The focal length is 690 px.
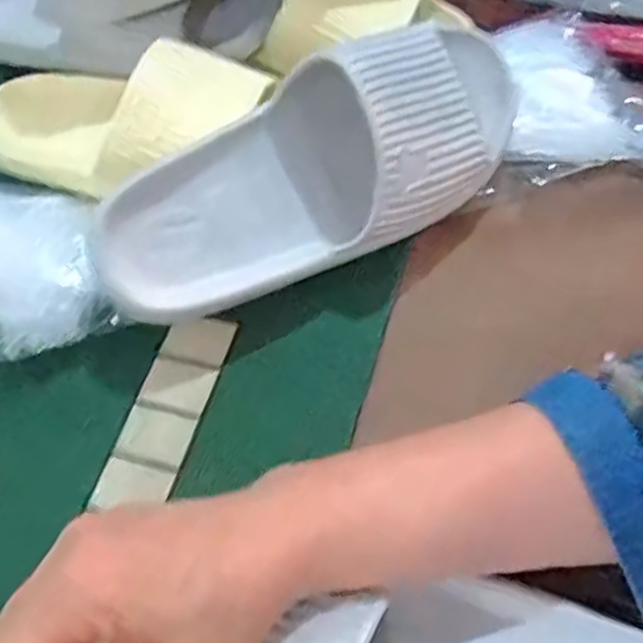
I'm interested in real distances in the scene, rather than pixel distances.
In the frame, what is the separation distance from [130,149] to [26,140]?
106 millimetres

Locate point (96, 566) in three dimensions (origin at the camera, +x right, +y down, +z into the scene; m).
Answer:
(-0.073, 0.079, 0.223)

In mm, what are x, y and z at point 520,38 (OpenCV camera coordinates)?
(138, -197, 477)

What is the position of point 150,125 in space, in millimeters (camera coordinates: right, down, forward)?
(-100, -115, 401)

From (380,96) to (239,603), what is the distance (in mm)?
248

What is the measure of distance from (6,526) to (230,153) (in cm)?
23.5

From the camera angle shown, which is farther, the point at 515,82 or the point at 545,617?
the point at 515,82

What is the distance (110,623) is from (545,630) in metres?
0.18

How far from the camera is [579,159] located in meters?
0.43

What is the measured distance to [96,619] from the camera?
0.22 meters

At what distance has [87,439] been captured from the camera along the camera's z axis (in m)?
0.38

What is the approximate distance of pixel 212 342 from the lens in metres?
0.40

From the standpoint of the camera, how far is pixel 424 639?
29.7 cm

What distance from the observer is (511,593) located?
0.30 metres

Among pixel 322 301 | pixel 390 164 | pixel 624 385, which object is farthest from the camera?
pixel 322 301

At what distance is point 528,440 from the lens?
28.4 cm

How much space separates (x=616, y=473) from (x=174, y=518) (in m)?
0.17

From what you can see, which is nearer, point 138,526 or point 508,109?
point 138,526

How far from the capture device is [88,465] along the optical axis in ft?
1.24

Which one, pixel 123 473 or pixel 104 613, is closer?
pixel 104 613

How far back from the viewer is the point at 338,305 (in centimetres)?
40.5

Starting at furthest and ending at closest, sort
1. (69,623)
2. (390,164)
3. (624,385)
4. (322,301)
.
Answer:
1. (322,301)
2. (390,164)
3. (624,385)
4. (69,623)

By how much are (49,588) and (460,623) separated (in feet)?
0.57
